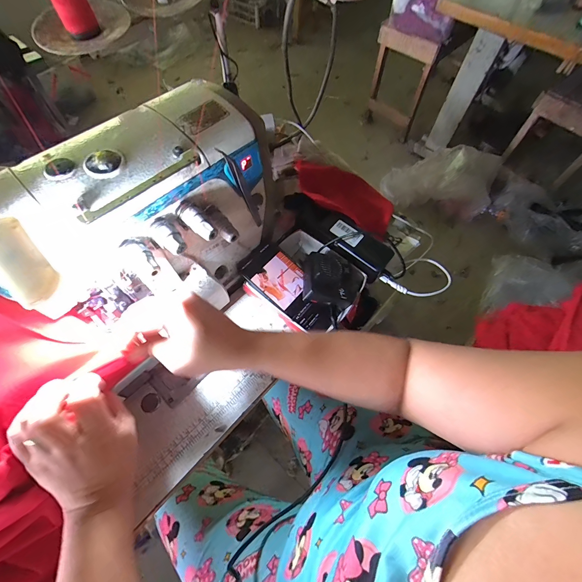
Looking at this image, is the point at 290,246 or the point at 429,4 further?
the point at 429,4

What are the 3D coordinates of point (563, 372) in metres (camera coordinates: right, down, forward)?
(0.175, 0.052, 0.187)

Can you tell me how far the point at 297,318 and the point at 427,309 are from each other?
3.779 ft

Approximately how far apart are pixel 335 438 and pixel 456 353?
283 mm

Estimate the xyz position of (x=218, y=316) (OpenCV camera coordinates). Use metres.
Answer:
(-0.073, 0.026, 0.294)

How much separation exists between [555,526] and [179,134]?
0.394 meters

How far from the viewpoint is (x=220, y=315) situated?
0.978ft

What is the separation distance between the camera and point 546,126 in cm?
143.4

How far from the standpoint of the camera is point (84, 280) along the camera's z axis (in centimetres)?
26.9

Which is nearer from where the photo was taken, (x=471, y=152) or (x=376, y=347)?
(x=376, y=347)

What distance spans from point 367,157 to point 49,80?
189.5 cm

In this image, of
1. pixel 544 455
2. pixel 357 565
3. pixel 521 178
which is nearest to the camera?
pixel 544 455

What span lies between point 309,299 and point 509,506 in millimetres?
305

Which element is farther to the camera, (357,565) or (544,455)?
(357,565)

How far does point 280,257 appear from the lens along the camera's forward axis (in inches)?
18.46

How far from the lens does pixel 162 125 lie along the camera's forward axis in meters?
0.291

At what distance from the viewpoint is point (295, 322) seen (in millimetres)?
432

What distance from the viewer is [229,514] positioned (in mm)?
463

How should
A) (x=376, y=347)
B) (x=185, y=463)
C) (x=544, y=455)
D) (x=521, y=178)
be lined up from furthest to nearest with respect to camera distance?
(x=521, y=178) > (x=185, y=463) > (x=376, y=347) > (x=544, y=455)

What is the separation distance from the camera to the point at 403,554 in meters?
0.204

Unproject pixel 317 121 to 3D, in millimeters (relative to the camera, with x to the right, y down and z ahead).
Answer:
(197, -1247, 2137)

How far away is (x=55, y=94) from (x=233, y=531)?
7.858ft

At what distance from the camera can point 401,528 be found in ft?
0.698
